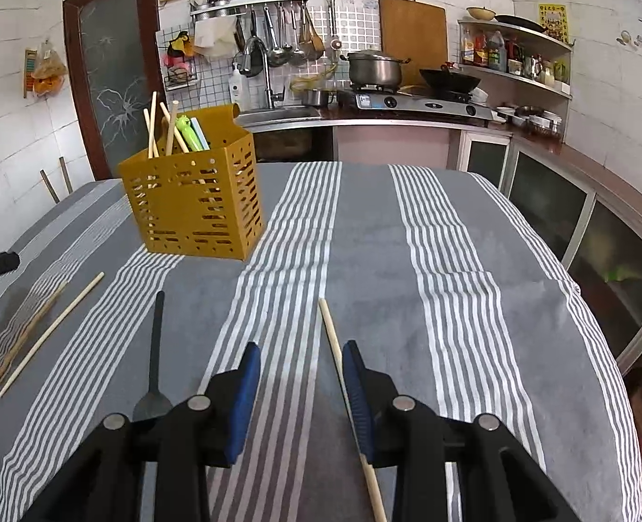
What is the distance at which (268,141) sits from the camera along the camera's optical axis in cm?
107.2

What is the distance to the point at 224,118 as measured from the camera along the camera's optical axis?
0.981 feet

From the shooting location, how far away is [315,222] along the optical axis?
14.74 inches

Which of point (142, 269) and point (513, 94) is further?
point (513, 94)

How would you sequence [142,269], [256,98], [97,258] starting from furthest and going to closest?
[256,98] > [97,258] > [142,269]

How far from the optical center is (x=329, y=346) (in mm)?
225

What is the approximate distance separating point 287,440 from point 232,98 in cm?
155.1

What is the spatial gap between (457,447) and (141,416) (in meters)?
0.21

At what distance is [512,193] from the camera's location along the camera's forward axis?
1232 mm

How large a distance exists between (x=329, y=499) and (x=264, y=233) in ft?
1.00

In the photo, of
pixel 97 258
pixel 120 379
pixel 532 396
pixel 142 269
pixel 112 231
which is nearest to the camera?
pixel 532 396

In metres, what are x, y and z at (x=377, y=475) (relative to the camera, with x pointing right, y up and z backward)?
(0.037, -0.129, -0.139)

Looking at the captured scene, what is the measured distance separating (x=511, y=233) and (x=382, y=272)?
0.21 m

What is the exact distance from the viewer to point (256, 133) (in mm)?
1027

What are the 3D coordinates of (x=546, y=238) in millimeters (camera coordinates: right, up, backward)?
(1073, 118, -1064)

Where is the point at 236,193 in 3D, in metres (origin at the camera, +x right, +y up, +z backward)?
(-0.086, 0.069, -0.282)

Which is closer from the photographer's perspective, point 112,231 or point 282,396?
point 282,396

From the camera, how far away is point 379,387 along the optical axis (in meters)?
0.09

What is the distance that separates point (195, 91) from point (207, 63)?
18.0 centimetres

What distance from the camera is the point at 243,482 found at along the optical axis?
136mm

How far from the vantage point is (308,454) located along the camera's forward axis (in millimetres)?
154

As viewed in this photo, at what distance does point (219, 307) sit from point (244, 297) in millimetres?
26

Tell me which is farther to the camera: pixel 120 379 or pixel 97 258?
pixel 97 258
